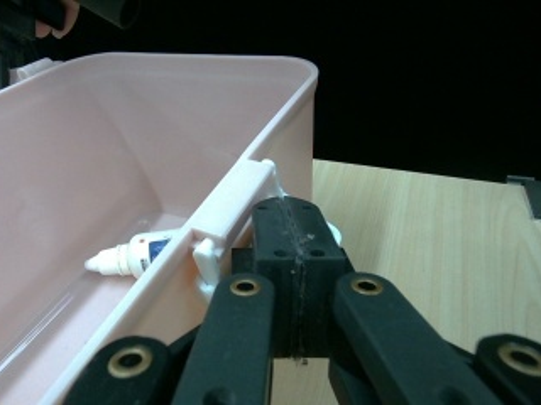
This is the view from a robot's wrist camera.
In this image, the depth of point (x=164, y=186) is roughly 273 millimetres.
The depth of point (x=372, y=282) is 71 millimetres.
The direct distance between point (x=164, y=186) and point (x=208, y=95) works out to 93 millimetres.
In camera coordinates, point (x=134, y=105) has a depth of 233 millimetres.
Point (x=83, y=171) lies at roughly 236 millimetres from the camera.
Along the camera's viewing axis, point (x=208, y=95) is 208 millimetres out.
